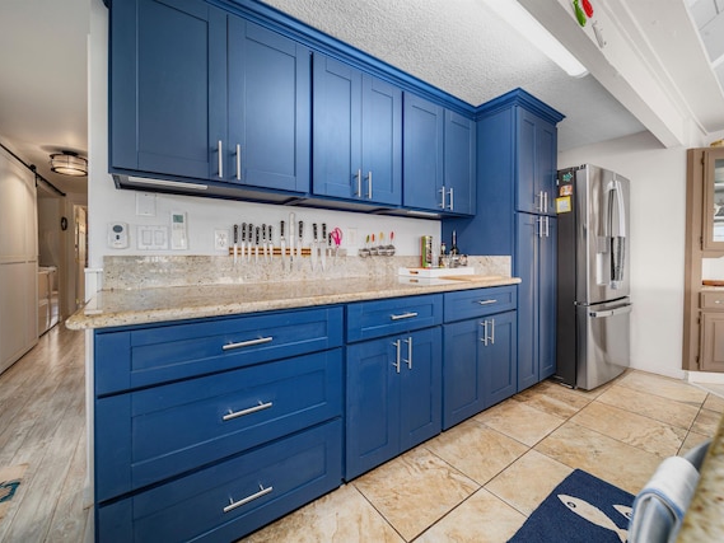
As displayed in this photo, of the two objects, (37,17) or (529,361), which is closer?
(37,17)

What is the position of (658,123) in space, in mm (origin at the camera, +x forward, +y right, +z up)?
(2478, 2304, 1149)

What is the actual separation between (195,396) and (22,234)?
4226 millimetres

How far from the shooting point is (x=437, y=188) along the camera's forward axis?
2.43 metres

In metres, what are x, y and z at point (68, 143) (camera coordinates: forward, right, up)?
(3.61, -3.40, 1.49)

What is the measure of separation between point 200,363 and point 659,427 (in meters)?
2.84

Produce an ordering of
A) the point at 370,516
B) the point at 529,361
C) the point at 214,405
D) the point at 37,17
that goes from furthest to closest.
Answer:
1. the point at 529,361
2. the point at 37,17
3. the point at 370,516
4. the point at 214,405

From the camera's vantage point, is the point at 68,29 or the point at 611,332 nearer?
the point at 68,29

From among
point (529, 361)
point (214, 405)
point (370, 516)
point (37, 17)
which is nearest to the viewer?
point (214, 405)

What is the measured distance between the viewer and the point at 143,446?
102 cm

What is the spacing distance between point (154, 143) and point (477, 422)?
2456mm

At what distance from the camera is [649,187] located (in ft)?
10.4

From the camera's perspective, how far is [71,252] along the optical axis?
6.02 m

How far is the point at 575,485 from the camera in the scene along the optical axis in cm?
159

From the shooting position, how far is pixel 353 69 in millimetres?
1952

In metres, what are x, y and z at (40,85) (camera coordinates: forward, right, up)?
(2.47, -2.55, 1.47)

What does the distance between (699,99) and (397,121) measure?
2.50 m

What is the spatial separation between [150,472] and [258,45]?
1.90m

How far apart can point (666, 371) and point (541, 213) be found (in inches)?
81.6

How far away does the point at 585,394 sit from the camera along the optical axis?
261 centimetres

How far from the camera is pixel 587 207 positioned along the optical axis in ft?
8.54

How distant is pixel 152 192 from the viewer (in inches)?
63.1

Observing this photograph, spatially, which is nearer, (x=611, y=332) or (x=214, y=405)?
(x=214, y=405)
